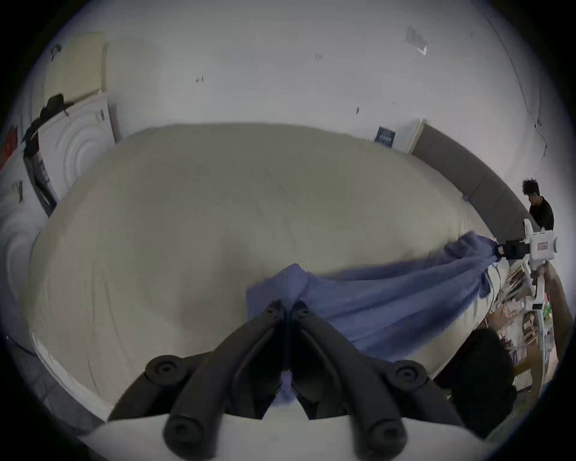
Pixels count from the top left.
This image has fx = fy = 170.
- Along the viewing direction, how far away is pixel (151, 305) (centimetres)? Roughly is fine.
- Around 16 cm.
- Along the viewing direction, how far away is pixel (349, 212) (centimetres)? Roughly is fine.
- Around 35 cm.
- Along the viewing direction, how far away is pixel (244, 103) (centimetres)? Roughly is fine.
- Around 77 cm.
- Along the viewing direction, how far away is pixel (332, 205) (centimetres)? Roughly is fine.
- Around 36 cm.
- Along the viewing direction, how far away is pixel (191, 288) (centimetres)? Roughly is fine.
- Around 19 cm.
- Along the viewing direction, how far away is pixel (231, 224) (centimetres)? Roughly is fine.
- Around 28 cm.
